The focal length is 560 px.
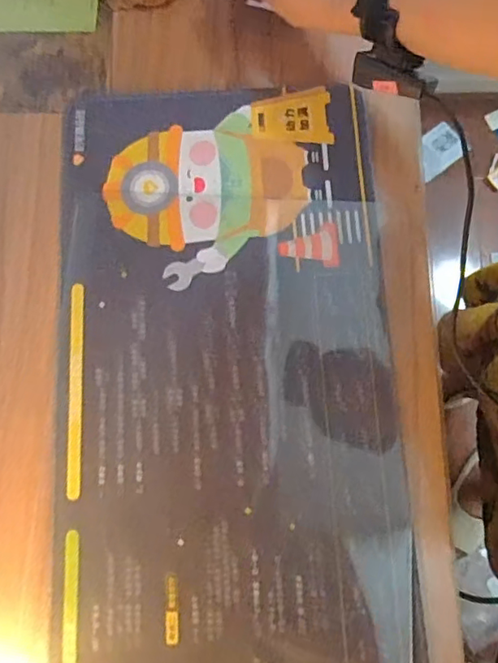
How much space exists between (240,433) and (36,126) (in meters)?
0.351

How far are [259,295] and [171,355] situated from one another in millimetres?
92

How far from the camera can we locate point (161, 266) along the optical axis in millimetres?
514

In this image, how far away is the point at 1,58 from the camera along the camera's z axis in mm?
553

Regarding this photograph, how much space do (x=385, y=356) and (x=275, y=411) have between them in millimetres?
106

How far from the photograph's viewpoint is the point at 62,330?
52.3 cm

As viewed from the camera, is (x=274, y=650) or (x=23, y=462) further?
(x=23, y=462)

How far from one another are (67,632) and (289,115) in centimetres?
47.3

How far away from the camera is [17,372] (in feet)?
1.823

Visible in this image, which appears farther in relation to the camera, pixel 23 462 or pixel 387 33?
pixel 23 462

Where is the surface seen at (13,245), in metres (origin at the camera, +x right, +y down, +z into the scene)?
(-0.226, -0.087, 0.563)

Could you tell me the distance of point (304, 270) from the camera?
1.656 feet

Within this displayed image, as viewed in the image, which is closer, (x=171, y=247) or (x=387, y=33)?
(x=387, y=33)

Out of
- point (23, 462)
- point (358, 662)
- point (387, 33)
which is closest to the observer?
point (387, 33)

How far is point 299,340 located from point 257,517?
148 mm

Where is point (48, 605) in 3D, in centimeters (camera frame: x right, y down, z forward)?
(-15.6, 21.3, 50.4)

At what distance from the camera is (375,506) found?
485 millimetres

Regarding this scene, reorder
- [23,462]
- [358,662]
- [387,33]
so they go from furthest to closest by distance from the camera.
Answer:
[23,462] → [358,662] → [387,33]

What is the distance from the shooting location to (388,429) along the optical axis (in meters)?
0.484

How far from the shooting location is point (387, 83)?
44.1cm

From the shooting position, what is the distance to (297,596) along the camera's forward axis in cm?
48.0

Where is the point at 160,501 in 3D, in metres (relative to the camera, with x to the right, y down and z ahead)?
(-0.070, 0.135, 0.496)

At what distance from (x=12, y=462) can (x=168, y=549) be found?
16.2 cm
